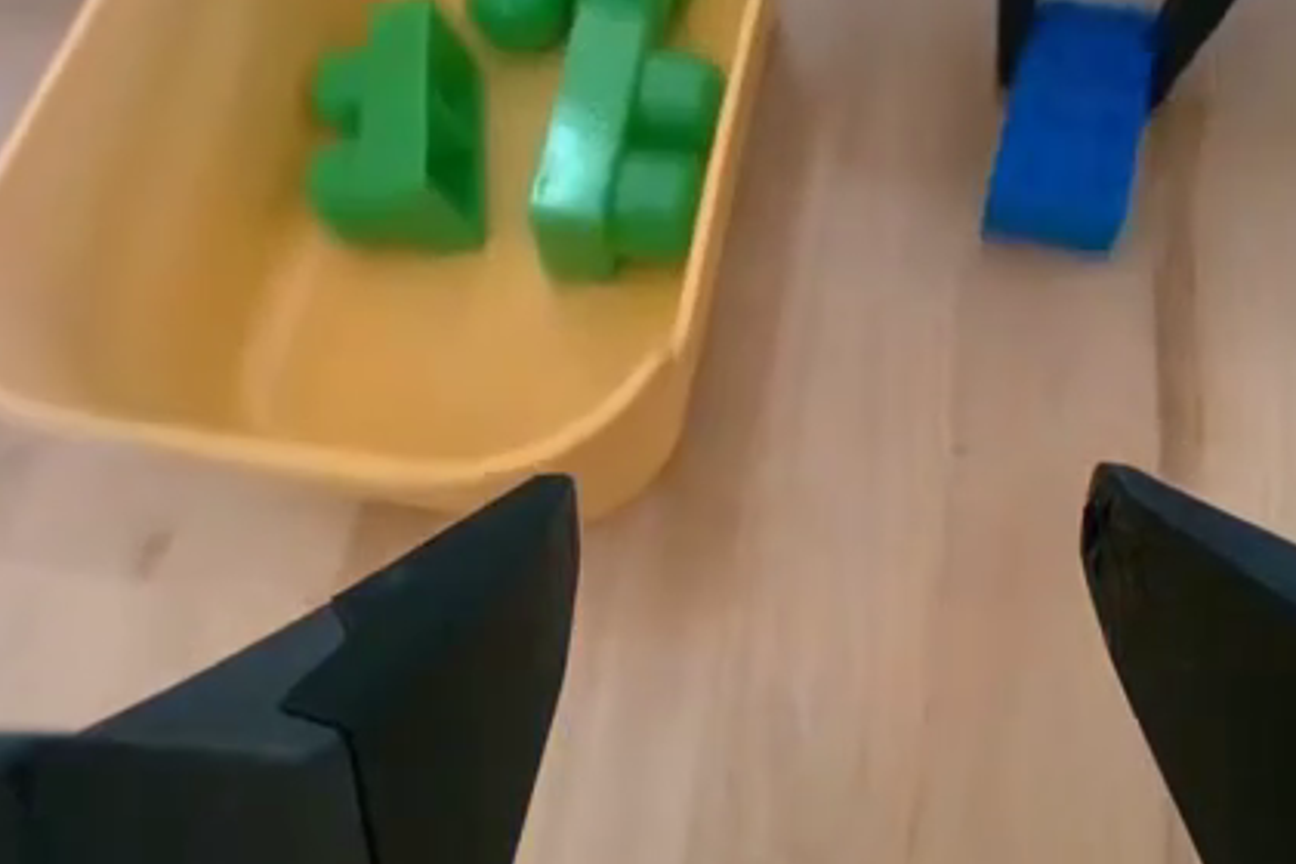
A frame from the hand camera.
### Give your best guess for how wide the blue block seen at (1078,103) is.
3.2 centimeters

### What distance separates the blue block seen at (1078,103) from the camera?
24.9 centimeters

